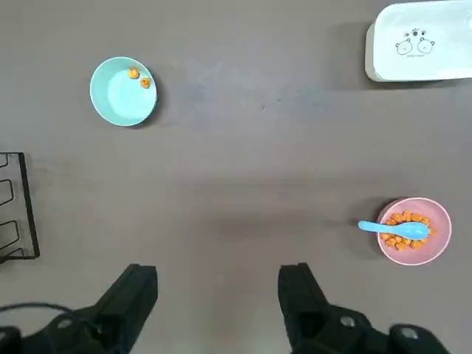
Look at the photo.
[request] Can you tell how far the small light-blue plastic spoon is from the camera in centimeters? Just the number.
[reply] 53.0
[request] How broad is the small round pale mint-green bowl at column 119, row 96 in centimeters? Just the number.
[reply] 11.8
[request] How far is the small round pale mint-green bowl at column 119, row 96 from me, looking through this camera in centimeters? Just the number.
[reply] 54.5
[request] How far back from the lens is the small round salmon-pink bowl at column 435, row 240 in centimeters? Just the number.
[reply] 55.1
